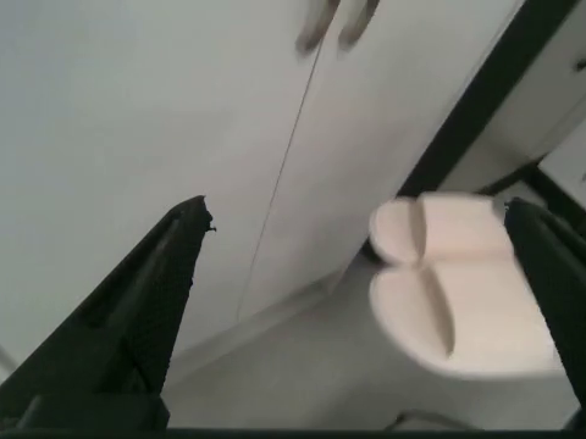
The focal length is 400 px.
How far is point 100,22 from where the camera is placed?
199mm

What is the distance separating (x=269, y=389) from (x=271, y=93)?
0.65 metres

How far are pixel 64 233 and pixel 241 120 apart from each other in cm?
14.1

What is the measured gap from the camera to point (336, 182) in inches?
18.51

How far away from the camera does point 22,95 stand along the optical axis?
0.643 ft

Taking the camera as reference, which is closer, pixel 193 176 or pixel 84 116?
pixel 84 116

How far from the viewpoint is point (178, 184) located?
0.991 feet

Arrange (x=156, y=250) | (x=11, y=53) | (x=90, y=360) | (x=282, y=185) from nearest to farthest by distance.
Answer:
(x=90, y=360) < (x=156, y=250) < (x=11, y=53) < (x=282, y=185)

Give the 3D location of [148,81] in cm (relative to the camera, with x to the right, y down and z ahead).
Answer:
(-8.2, -7.9, 23.4)

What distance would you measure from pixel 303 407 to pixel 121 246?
0.61 m

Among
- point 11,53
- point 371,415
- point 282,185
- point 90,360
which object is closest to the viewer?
point 90,360

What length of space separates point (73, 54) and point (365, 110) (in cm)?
28.2

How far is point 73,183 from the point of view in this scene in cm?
24.3

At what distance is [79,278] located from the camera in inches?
11.60

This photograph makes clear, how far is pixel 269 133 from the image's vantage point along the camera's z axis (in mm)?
335

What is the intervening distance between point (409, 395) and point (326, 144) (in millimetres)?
668

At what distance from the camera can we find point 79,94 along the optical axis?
214 mm

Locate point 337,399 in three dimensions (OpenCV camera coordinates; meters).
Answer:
(0.091, 0.368, 0.802)

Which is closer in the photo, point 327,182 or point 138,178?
point 138,178

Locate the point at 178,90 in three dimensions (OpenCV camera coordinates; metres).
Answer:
(-0.070, -0.079, 0.252)

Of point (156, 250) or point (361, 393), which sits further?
point (361, 393)

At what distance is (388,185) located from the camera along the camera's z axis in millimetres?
593

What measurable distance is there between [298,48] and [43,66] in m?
0.17
